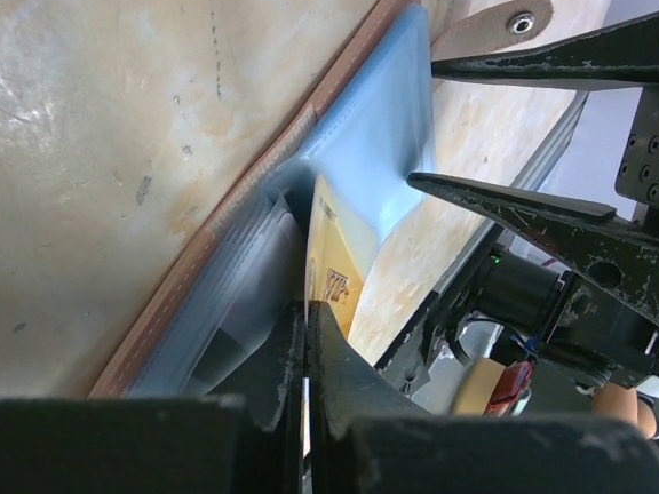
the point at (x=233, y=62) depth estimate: 107 mm
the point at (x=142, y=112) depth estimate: 92 mm
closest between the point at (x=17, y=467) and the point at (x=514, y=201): the point at (x=17, y=467)
